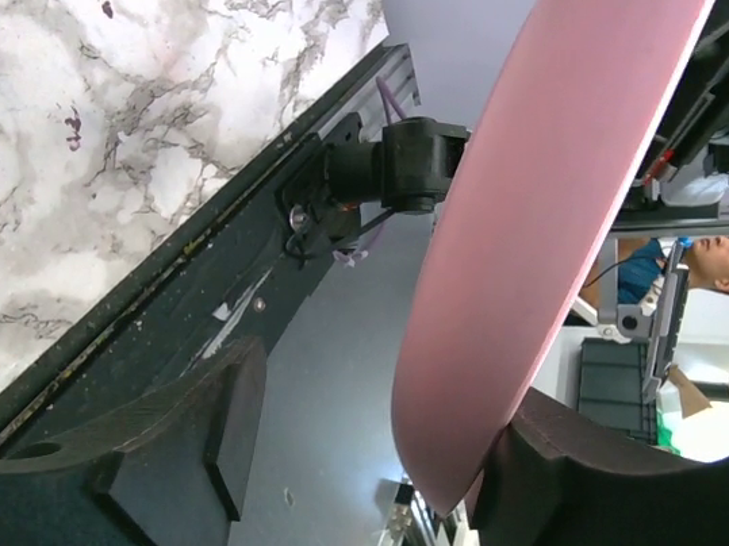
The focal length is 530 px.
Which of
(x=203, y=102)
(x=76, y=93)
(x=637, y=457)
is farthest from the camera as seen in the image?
(x=203, y=102)

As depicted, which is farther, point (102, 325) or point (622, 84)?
point (102, 325)

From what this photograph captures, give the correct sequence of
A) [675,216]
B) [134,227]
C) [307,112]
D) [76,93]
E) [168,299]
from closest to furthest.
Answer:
[76,93] → [134,227] → [168,299] → [307,112] → [675,216]

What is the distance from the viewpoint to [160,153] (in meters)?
0.372

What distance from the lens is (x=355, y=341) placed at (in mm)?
641

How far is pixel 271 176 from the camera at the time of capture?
49.4 centimetres

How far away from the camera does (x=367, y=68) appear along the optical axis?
68.3 cm

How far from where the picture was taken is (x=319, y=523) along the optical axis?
0.568 metres

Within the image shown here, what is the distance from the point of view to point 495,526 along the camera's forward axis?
95 mm

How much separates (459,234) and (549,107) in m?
0.024

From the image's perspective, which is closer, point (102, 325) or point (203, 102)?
point (102, 325)

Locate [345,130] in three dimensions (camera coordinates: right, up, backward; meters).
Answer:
(-0.021, 0.163, -0.610)

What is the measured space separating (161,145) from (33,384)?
17.5 centimetres

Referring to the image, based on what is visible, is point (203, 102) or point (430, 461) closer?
point (430, 461)

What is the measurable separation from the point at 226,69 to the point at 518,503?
0.428m

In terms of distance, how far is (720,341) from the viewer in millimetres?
2793

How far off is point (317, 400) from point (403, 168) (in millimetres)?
257

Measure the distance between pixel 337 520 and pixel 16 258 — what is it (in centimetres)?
46.0

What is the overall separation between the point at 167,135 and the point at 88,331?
5.72 inches

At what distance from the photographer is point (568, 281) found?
0.081m

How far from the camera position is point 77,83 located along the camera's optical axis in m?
0.315

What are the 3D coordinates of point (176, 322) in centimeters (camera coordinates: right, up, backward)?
(-13.7, -3.6, -38.8)

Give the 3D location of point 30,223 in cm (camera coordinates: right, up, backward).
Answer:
(-18.1, 2.7, -29.0)
